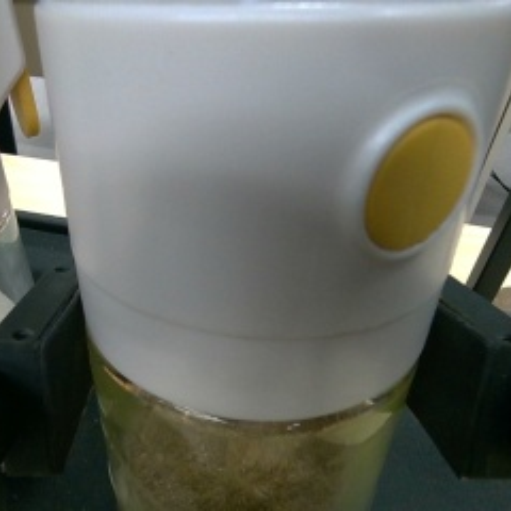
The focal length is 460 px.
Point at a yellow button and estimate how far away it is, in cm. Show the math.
Position in the image: (418, 184)
Edges: (374, 242), (463, 123)
Span in the image = sqrt((463 - 374)^2 + (242 - 123)^2) = 149 px
Real span ≈ 1.2 cm
Distance from the camera = focal length * real span / span in the image = 460 * 1.2 / 149 = 3.7 cm
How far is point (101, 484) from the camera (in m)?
0.14
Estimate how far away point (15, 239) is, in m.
0.10
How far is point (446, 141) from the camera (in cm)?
3.7
